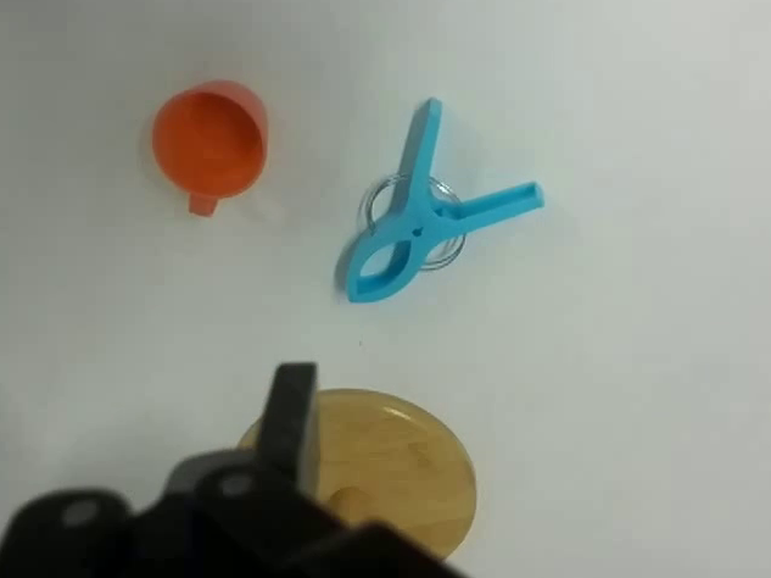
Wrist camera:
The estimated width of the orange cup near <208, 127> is 0.062 metres.
